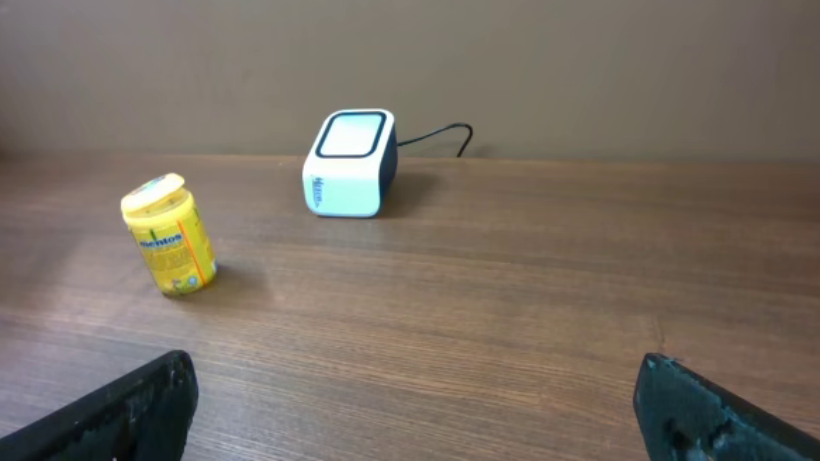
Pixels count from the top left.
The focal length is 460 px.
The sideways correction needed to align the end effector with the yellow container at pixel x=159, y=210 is 21.8 cm left.
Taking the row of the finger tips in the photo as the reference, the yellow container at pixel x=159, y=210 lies above it.
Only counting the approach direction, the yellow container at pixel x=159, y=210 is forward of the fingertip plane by 27.3 cm.
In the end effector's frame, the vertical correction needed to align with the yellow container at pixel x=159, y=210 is 9.0 cm down.
